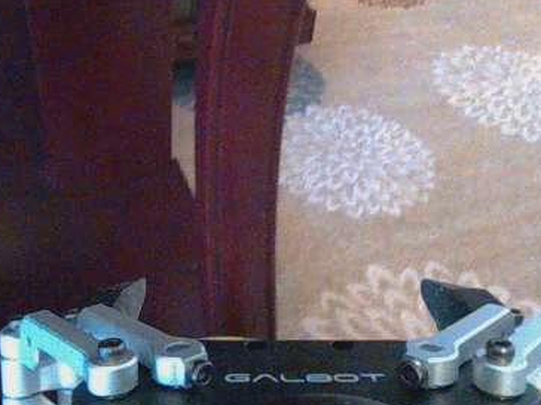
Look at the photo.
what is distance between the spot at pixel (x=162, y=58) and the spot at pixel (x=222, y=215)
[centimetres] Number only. 37.7
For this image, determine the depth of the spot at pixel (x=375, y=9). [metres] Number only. 1.617
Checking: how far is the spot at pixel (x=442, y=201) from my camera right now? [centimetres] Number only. 101.9
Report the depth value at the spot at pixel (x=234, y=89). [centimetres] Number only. 41.4
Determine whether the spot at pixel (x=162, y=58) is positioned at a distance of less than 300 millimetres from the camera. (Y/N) N
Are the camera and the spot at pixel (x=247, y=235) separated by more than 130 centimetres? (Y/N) N
